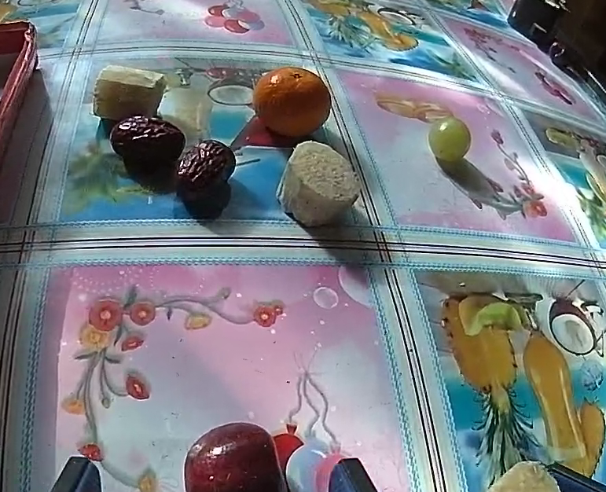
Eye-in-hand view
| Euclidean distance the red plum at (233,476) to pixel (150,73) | 17.8 centimetres. |
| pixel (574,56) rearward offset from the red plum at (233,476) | 35.0 centimetres. |
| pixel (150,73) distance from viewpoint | 20.9 centimetres. |
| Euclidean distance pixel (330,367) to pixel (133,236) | 8.9 centimetres. |
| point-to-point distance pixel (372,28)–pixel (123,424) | 33.4 centimetres. |
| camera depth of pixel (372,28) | 35.1 centimetres. |
